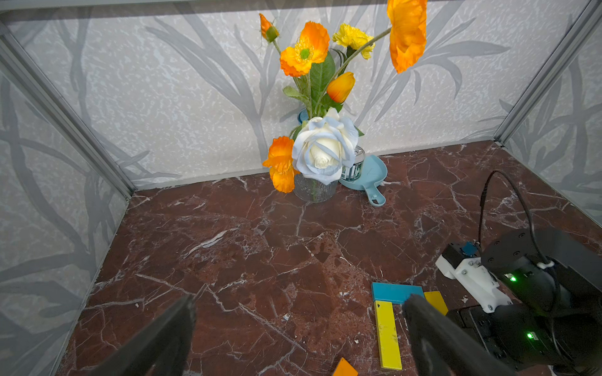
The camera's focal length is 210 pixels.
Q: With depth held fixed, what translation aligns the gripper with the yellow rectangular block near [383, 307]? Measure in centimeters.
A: Right: 14.8cm; down: 25.7cm
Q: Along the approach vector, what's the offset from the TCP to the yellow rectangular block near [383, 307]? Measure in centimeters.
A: 17.8cm
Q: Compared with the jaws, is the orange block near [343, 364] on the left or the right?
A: Right
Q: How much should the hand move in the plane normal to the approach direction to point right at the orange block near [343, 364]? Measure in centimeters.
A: Right: 6.7cm; down: 28.4cm
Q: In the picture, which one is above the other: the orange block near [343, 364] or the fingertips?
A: The fingertips
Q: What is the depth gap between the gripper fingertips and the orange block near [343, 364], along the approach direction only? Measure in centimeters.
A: 10.9cm
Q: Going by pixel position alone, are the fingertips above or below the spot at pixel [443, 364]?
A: Above
